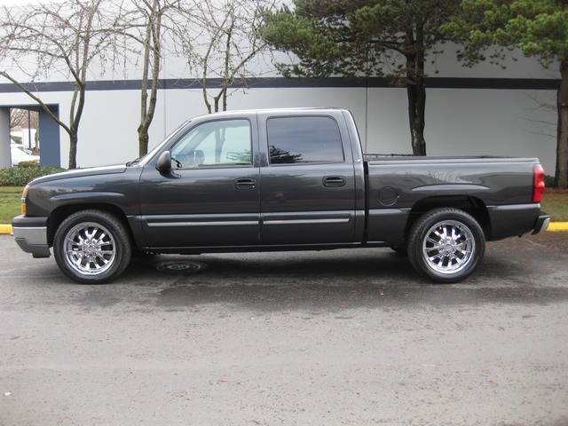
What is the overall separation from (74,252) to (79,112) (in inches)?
361

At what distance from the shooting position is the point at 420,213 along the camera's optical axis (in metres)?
6.87

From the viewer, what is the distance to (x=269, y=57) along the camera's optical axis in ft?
59.0

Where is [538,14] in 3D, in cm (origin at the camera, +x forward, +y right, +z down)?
(1183, 498, -388)

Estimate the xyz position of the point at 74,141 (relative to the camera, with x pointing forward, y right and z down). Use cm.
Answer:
(1527, -528, -181)

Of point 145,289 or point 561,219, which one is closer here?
point 145,289

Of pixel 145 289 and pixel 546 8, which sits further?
pixel 546 8

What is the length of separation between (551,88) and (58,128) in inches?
622

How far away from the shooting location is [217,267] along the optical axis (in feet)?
25.2

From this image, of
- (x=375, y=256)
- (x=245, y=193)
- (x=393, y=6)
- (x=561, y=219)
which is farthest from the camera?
(x=393, y=6)

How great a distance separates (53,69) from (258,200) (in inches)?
573

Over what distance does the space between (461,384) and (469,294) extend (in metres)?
2.39

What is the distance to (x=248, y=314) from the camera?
567 centimetres

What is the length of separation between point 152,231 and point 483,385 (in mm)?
3885

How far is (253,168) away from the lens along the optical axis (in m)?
6.60

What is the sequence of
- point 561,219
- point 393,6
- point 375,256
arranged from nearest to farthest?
point 375,256 < point 561,219 < point 393,6

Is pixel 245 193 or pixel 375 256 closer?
pixel 245 193

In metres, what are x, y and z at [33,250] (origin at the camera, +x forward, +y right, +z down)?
(6.71, -2.78, 0.42)

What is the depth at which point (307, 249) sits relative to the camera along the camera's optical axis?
22.3ft

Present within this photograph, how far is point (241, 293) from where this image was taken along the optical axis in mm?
6422

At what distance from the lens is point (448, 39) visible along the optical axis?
15.2 m

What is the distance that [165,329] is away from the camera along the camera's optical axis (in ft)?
17.2

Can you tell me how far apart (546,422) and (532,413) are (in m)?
0.13
